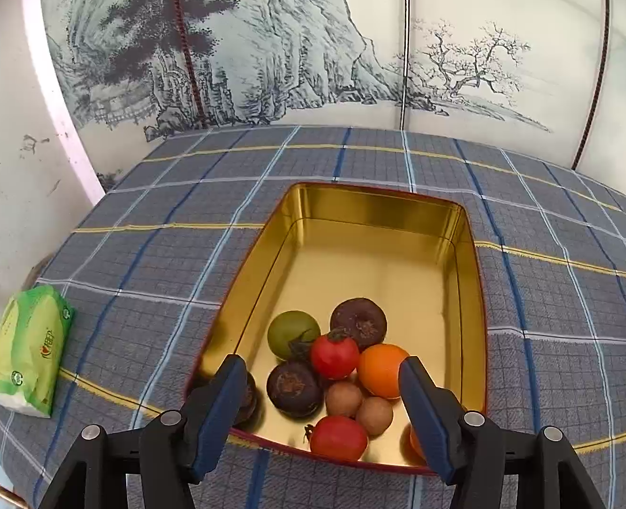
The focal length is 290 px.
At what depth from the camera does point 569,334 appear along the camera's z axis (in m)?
0.194

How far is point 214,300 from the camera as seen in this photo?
0.256 meters

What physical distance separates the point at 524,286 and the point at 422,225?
0.419 ft

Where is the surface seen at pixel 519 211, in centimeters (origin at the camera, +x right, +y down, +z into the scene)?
(28.5, -6.8, 32.9)

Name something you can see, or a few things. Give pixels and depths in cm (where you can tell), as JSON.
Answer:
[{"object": "painted screen", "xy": [320, 43], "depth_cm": 51.4}, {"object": "green tissue pack", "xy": [31, 349]}, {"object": "gold-lined tin", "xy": [368, 209], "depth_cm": 29.6}]

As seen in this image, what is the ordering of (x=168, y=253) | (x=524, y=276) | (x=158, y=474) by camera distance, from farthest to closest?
1. (x=168, y=253)
2. (x=524, y=276)
3. (x=158, y=474)

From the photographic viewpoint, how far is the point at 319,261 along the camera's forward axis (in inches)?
11.01

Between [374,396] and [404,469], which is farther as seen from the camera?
[374,396]

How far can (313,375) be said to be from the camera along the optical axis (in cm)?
17.6

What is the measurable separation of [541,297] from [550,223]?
15.9 cm

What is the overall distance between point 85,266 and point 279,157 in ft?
1.099

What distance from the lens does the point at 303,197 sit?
30.1 cm

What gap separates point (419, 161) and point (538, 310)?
0.291 metres

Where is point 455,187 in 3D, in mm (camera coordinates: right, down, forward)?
(199, -98, 368)

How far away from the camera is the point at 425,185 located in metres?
0.371

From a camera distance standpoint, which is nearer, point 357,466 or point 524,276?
point 357,466

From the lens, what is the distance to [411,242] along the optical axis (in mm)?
290

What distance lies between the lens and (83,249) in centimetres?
33.6
